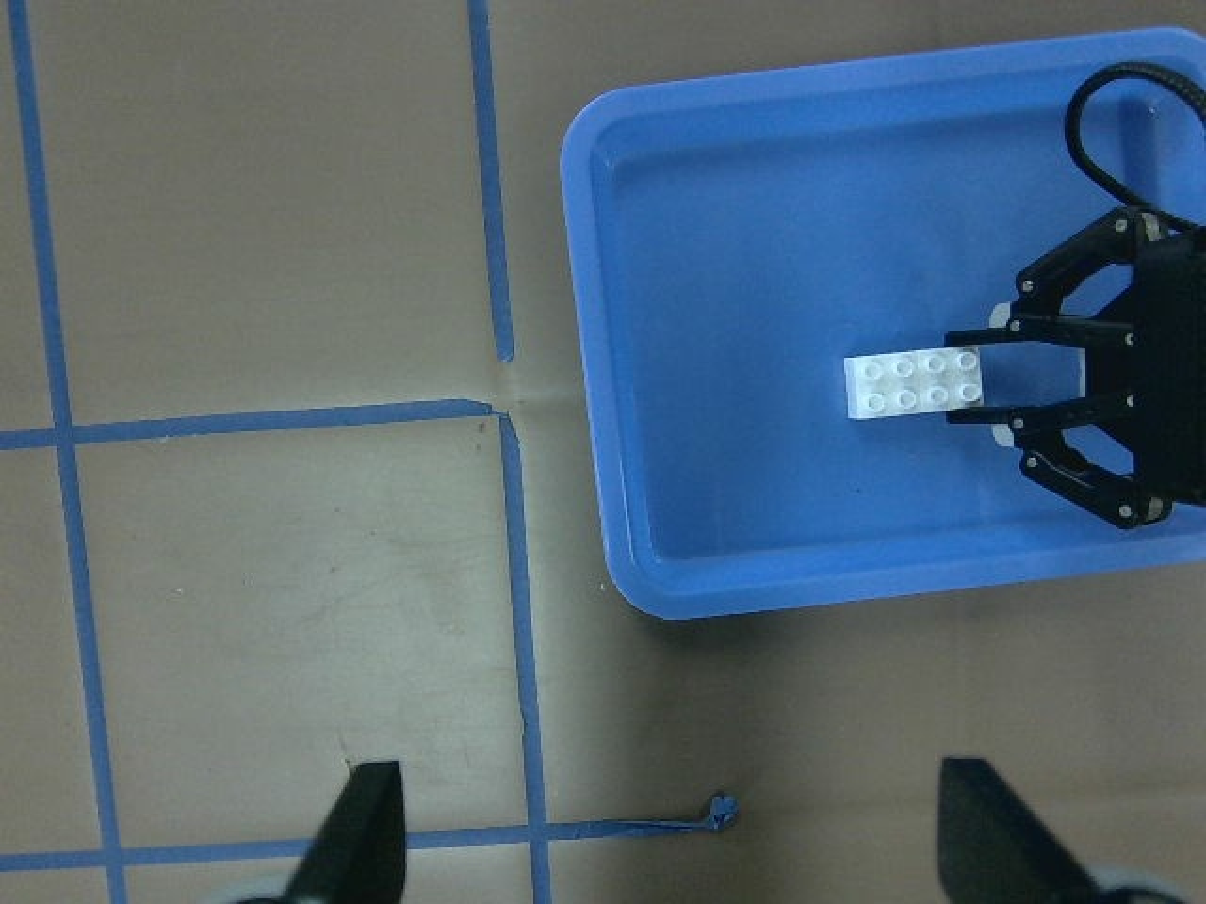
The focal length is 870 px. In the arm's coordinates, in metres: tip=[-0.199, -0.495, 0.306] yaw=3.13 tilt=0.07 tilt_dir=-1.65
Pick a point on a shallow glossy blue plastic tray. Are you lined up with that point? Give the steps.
Shallow glossy blue plastic tray: at (777, 225)
Spot straight below the gripper: (634, 545)
Offset right in the image ≈ 0.078 m
Offset up in the image ≈ 0.165 m
Image right, in the arm's axes = (cos(yaw), sin(yaw)) = (cos(3.13), sin(3.13)) = (-1.000, 0.012)
Image up, in the arm's axes = (-sin(yaw), cos(yaw)) = (-0.012, -1.000)
Move = offset right · image right + offset up · image up = 0.078 · (-1.000, 0.012) + 0.165 · (-0.012, -1.000) = (-0.080, -0.164) m
Goal = tip + move = (-0.199, -0.495) + (-0.080, -0.164) = (-0.279, -0.659) m
Length of the move = √((-0.080)² + (-0.164)²) = 0.182 m
Lined up (within 0.02 m)? 0.182 ≥ 0.02, so no
